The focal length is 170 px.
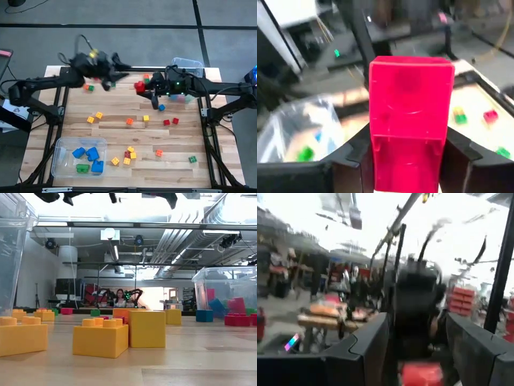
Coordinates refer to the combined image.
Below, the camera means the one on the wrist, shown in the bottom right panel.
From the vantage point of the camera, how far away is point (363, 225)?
477.4cm

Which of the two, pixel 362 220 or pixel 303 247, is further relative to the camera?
pixel 303 247

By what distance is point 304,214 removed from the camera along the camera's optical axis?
16.630ft

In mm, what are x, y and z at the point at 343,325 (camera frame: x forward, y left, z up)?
(1615, 377, -323)

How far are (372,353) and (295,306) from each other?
220.12 inches

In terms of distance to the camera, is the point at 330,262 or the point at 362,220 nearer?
the point at 362,220

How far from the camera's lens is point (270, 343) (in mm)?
1748

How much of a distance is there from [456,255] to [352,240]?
3.037 metres

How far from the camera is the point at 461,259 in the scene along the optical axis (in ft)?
15.865

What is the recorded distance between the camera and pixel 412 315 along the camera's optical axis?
0.200 m

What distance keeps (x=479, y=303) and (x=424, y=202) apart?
3.348 metres

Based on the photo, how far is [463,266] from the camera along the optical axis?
15.975ft

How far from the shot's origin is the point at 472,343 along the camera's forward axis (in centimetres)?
7.0

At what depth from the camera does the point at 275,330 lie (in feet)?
10.605

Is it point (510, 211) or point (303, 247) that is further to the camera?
point (303, 247)

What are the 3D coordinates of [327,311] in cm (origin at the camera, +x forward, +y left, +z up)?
(182.4, 58.5, -22.6)

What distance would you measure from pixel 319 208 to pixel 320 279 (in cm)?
195.8
